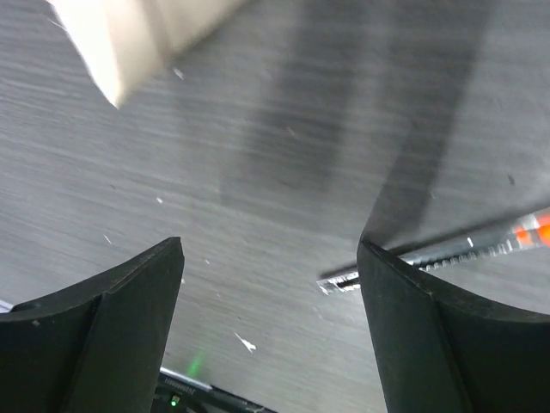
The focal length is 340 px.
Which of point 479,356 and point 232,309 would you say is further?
point 232,309

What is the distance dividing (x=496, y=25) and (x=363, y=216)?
0.08 meters

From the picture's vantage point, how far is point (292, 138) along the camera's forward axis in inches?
5.10

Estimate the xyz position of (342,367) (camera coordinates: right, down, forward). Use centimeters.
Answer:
(4.3, 10.3, 21.7)

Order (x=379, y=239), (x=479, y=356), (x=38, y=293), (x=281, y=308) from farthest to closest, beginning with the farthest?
(x=38, y=293), (x=281, y=308), (x=379, y=239), (x=479, y=356)

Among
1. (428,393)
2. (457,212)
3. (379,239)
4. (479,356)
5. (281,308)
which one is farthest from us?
(281,308)

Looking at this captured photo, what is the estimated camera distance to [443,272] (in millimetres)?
143

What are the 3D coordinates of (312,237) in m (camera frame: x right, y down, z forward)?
(0.017, 0.014, 0.157)

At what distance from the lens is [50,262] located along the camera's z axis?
0.27 m

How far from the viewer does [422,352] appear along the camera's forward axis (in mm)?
86

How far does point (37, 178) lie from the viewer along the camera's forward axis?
20.7 cm

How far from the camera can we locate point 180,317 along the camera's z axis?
0.25m

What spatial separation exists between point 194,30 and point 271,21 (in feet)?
0.09

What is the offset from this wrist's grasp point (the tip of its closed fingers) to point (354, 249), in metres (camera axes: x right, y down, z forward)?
(0.038, 0.002, 0.003)

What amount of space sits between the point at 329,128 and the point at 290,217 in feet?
0.16

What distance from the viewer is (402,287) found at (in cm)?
9.9

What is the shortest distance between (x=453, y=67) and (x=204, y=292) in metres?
0.18

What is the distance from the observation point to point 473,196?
119 millimetres

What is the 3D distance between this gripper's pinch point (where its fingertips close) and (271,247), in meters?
0.02

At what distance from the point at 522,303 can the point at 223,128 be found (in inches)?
5.65

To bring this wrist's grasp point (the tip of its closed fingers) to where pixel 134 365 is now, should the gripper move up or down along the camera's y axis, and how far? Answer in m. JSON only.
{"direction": "down", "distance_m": 0.029}

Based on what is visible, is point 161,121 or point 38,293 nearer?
point 161,121

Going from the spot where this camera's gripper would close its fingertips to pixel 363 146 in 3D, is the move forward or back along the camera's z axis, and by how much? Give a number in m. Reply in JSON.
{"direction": "back", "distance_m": 0.028}

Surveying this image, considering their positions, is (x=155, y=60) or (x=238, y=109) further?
(x=238, y=109)

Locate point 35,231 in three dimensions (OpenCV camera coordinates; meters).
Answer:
(-0.180, 0.018, 0.250)

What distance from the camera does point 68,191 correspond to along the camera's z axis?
8.00 inches

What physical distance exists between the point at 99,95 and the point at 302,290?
0.450ft
